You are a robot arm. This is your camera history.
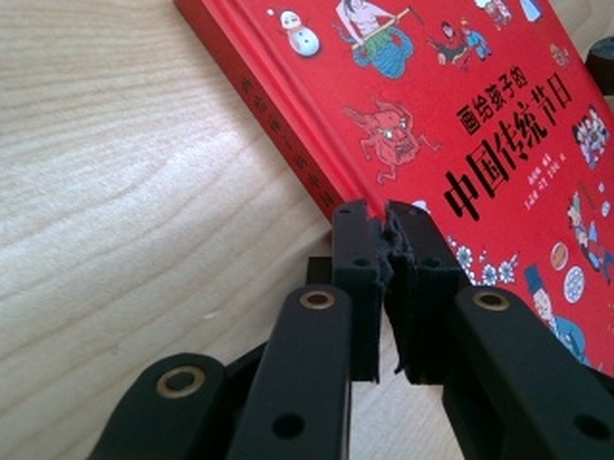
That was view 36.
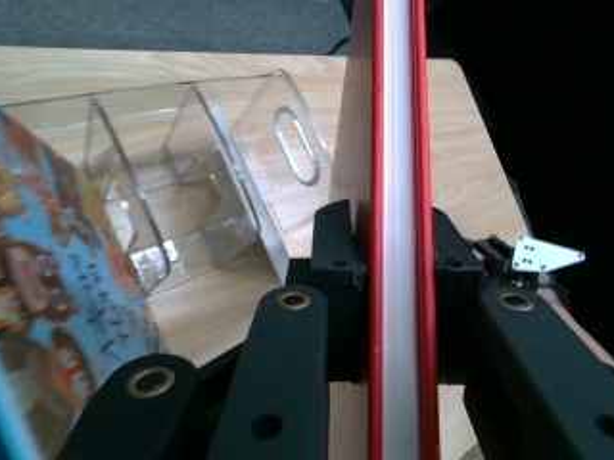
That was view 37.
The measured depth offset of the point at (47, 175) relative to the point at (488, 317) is 211mm.
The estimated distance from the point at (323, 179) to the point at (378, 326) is 324mm.
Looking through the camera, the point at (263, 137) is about 452mm away.
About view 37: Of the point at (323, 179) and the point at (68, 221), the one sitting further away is the point at (323, 179).
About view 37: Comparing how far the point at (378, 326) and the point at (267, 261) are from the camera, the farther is the point at (267, 261).
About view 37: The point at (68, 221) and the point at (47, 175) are 33mm apart.
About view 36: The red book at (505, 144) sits 148mm from the camera.
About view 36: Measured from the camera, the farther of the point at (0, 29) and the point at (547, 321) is the point at (547, 321).
